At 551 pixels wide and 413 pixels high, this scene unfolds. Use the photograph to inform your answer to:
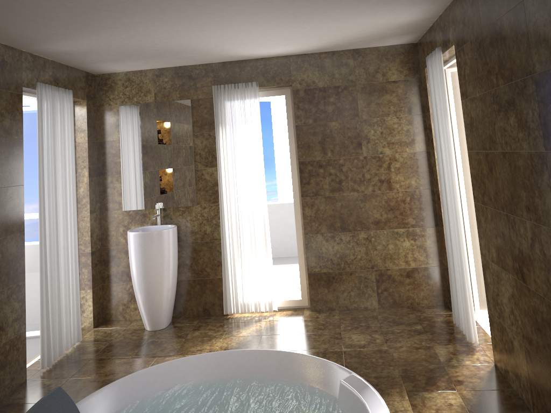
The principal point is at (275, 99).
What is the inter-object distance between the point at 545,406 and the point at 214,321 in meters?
2.84

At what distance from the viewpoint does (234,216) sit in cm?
456

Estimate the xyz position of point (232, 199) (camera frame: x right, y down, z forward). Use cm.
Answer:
(-42, 98, 458)

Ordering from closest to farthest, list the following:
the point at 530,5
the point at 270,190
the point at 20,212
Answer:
the point at 530,5
the point at 20,212
the point at 270,190

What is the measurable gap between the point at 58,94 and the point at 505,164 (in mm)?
3593

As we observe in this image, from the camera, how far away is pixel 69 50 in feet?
12.6

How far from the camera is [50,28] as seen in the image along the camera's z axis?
127 inches

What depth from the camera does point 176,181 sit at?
4.70 metres

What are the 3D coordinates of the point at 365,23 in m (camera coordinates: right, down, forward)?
(0.72, -0.61, 3.74)

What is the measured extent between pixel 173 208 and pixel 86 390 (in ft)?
6.20

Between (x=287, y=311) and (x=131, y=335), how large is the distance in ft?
4.74

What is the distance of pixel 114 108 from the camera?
486 centimetres

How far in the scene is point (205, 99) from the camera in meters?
4.77

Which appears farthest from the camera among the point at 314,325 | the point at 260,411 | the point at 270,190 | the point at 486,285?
the point at 270,190

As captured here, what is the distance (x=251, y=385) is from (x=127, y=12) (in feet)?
8.21

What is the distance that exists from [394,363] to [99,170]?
3.30 metres

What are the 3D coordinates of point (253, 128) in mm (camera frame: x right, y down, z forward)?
(-223, 292, 4646)

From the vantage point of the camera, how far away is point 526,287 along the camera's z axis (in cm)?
248

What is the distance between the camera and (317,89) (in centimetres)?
466

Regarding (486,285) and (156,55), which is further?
(156,55)

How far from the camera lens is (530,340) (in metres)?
2.48

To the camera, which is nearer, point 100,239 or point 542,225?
point 542,225

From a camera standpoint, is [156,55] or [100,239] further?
[100,239]
